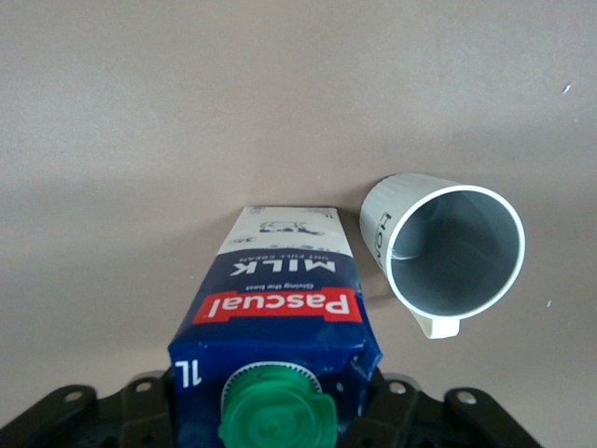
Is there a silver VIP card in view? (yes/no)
no
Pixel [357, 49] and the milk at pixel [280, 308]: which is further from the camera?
pixel [357, 49]
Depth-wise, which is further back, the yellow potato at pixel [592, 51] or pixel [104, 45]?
not in the image
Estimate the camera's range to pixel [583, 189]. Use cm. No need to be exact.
~30 centimeters
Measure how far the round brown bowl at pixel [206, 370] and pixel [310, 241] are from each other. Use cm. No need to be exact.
round brown bowl not visible
